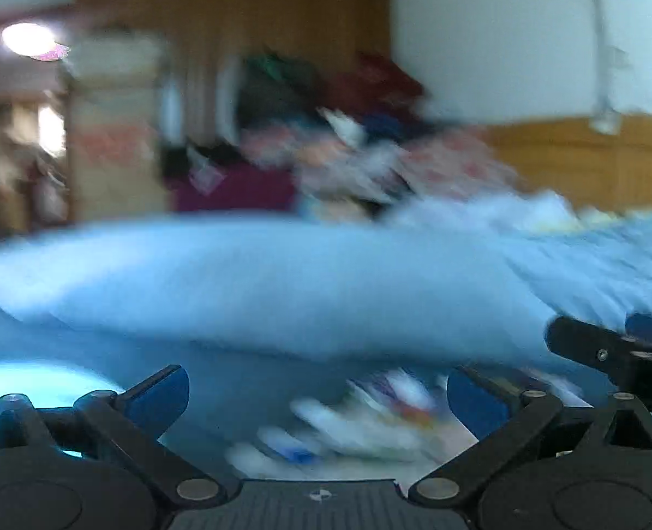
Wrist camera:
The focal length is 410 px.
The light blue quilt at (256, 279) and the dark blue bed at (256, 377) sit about 0.186 meters from each other.
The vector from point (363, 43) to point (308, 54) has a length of 0.369 meters.
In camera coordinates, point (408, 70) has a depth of 2.188 meters.
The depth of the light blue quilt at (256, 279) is 0.733 meters.
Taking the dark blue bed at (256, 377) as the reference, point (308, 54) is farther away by 1.499 meters.
